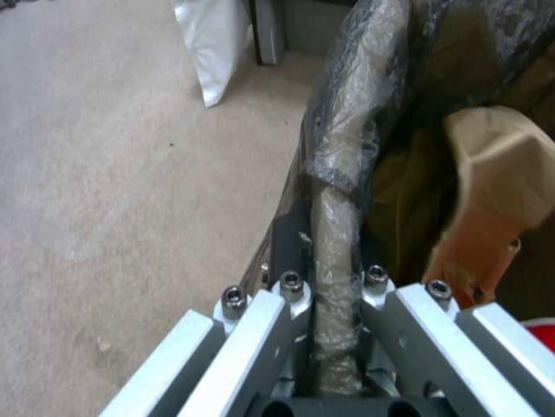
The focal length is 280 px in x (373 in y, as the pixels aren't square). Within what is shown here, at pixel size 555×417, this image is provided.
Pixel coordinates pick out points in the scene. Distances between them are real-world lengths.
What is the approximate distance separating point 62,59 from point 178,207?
846 mm

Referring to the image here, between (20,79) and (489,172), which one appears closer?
(489,172)

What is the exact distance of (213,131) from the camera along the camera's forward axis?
30.46 inches

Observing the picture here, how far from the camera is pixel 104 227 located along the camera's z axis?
651 millimetres

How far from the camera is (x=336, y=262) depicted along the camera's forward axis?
106 millimetres

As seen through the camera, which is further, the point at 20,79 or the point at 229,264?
the point at 20,79

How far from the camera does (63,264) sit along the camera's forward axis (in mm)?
613

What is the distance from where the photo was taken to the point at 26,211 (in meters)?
0.703

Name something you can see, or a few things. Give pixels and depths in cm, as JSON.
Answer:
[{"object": "dark liner", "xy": [347, 115], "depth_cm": 11.8}]

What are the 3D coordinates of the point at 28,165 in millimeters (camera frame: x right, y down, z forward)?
(-699, -93, 792)

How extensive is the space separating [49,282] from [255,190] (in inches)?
18.16

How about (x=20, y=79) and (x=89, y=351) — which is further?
(x=20, y=79)

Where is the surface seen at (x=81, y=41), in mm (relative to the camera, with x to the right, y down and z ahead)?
(-789, -512, 1141)

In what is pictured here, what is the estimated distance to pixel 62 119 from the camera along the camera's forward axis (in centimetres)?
88.4

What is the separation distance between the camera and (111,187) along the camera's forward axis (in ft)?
2.336

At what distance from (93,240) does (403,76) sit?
69.6 centimetres

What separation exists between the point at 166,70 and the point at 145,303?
0.651 metres

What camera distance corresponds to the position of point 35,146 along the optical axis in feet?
2.718
